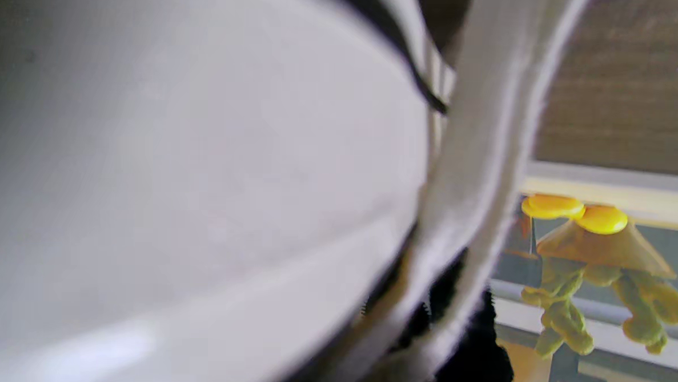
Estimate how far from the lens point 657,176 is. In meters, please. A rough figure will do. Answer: 0.30 m, roughly.
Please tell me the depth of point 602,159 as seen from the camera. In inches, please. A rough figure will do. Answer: Somewhere near 12 in.
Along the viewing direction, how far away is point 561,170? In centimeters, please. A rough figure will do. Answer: Approximately 33 cm.
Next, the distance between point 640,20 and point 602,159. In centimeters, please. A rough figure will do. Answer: Roughly 20 cm in a straight line.
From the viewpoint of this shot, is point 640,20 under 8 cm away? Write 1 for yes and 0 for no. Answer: 0
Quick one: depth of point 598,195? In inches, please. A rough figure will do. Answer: 13 in.
